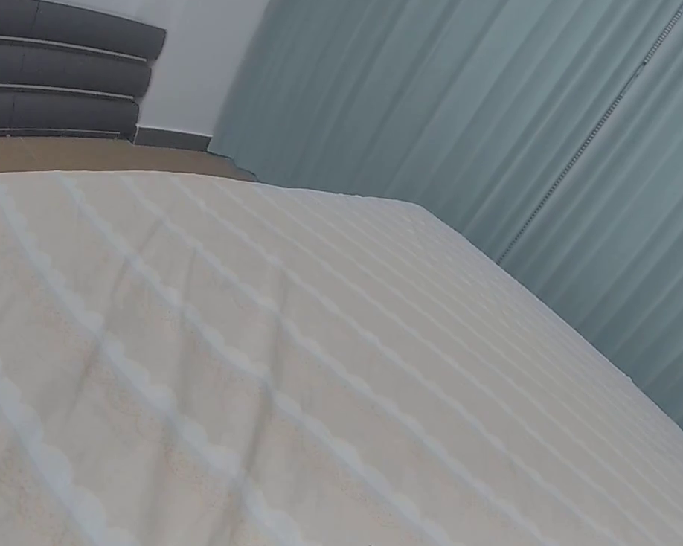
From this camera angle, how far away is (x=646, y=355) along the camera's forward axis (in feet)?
3.861

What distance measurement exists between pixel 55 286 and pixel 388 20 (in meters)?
1.774

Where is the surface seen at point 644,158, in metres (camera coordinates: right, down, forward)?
(1.043, -0.463, 1.137)

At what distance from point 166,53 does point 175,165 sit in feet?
1.820

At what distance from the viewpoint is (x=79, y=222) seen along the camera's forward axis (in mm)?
345

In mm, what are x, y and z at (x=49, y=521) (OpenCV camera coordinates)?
(-141, 105, 132)

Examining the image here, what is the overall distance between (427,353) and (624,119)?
1328mm

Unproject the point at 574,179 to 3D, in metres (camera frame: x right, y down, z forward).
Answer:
(0.831, -0.374, 1.278)

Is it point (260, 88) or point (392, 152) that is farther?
point (260, 88)

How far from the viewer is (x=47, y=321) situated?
0.233 metres

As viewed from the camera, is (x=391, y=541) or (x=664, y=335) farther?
(x=664, y=335)

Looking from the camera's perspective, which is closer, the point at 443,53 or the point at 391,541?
the point at 391,541

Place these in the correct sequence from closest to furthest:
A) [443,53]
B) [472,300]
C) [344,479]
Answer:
[344,479] < [472,300] < [443,53]

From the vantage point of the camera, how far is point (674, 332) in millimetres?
1119

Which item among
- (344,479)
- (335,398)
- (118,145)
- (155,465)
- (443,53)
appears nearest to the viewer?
(155,465)

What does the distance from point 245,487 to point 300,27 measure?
2116mm

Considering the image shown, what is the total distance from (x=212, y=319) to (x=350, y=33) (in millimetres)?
1787

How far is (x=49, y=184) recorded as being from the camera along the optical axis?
36.7 centimetres

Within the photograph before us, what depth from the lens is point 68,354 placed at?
21.9cm

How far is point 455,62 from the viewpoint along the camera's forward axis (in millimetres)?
1462

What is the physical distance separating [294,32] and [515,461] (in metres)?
2.105

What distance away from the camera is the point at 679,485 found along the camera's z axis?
503 mm

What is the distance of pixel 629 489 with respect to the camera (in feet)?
1.305
